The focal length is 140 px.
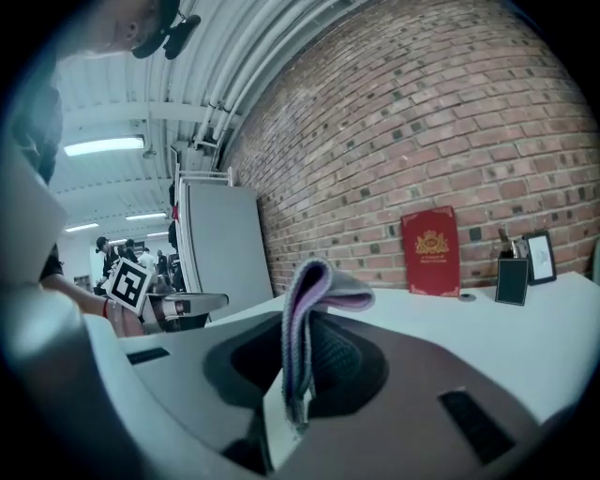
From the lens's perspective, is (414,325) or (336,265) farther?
(336,265)

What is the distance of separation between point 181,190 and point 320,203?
855 millimetres

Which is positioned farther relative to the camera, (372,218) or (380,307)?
(372,218)

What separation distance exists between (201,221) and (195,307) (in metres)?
0.787

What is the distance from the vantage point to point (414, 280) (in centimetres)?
39.9

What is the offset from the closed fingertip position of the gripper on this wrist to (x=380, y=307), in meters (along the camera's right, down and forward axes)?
(0.257, 0.165, 0.290)

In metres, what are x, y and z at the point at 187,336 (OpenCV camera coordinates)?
(-0.057, 0.048, 0.051)

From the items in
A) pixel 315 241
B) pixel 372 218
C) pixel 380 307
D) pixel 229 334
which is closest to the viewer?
pixel 229 334

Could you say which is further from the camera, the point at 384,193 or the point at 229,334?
the point at 384,193

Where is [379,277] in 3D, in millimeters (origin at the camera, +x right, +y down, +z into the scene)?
(324, 155, 544)

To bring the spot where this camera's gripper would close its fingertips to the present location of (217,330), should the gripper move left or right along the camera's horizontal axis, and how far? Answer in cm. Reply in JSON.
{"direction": "left", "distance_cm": 4.2}

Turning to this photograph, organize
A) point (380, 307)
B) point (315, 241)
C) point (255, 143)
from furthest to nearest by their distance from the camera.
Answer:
1. point (255, 143)
2. point (315, 241)
3. point (380, 307)

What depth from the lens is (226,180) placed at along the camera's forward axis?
1477 millimetres

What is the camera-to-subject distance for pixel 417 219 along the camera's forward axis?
374mm

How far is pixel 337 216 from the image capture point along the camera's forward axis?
25.91 inches

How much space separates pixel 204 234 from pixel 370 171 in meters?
0.964

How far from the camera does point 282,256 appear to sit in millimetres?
1021

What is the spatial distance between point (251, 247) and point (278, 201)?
39.2 cm

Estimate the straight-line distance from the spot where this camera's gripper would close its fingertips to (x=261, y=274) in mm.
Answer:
994

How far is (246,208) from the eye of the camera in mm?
1019

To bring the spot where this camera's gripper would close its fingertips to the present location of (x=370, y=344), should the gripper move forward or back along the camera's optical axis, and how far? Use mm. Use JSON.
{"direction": "back", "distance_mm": 50}

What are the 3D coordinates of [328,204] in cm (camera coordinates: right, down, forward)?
(13.0, -17.8, 68.8)

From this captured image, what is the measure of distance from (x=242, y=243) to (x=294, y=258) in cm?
39.2

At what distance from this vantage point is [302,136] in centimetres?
74.8

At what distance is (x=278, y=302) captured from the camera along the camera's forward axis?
2.022 ft

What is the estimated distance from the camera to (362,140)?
1.678 feet

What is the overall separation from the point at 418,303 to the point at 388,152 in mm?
552
